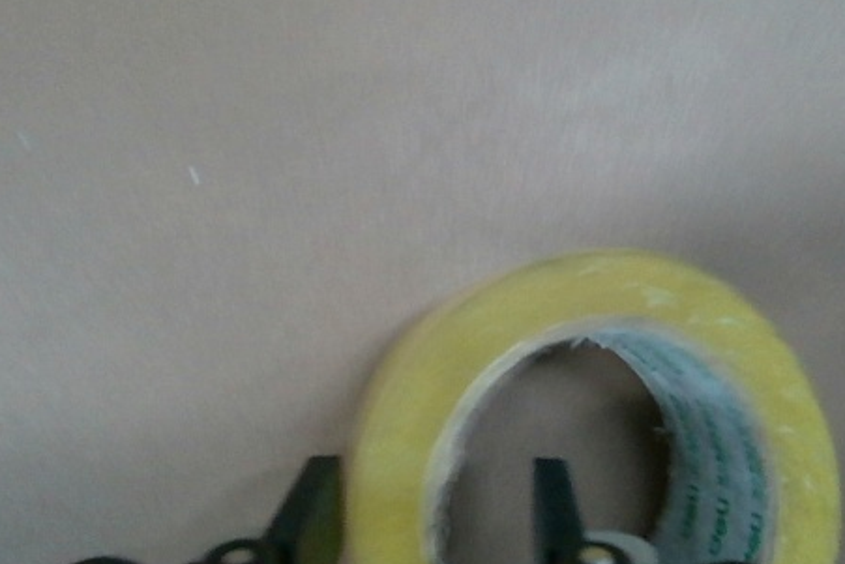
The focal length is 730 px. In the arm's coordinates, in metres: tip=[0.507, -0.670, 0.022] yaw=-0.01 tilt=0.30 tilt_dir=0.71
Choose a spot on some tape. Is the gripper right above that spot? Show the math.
Tape: pixel (756, 488)
Spot straight below the gripper: (434, 526)
Gap right in the image: about 0.071 m
Gap up in the image: about 0.008 m
Image right, in the arm's axes = (cos(yaw), sin(yaw)) = (cos(-0.01), sin(-0.01)) = (1.000, -0.010)
Image up, in the arm's axes = (-sin(yaw), cos(yaw)) = (0.010, 1.000)
Move = gap right * image right + gap up * image up = 0.071 * (1.000, -0.010) + 0.008 * (0.010, 1.000) = (0.071, 0.007) m
New position = tip + move = (0.507, -0.670) + (0.071, 0.007) = (0.578, -0.663) m
Length of the move = sqrt(0.071^2 + 0.007^2) = 0.071 m
Lined up (within 0.02 m)? 0.071 >= 0.02, so no
